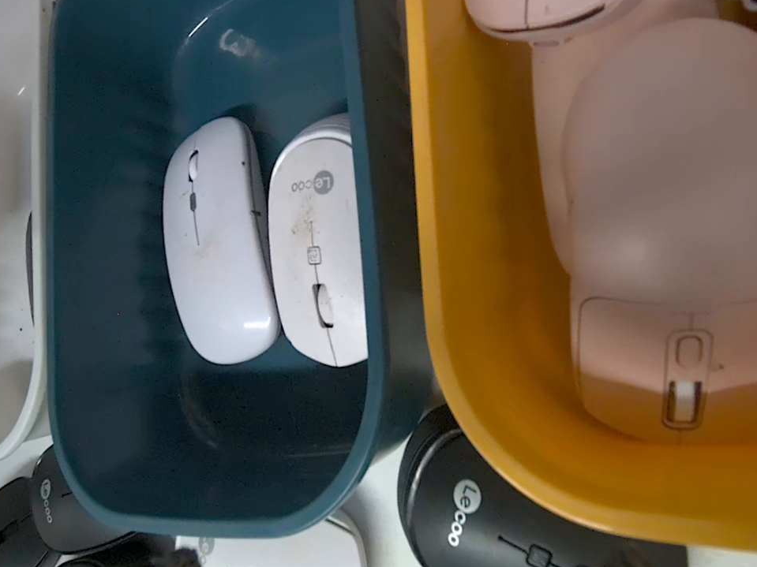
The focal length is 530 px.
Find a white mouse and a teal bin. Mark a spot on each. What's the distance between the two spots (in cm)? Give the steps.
White mouse: at (211, 202), depth ≈ 24.4 cm
Teal bin: at (226, 8), depth ≈ 27.9 cm
Offset in the image plane ≈ 10.0 cm
Depth offset = 27.9 − 24.4 = 3.5 cm
Distance = √(offset in the image plane² + depth offset²) = √(10.0² + 3.5²) = 10.6 cm
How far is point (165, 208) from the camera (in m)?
0.26
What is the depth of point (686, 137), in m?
0.13
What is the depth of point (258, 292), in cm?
23.5
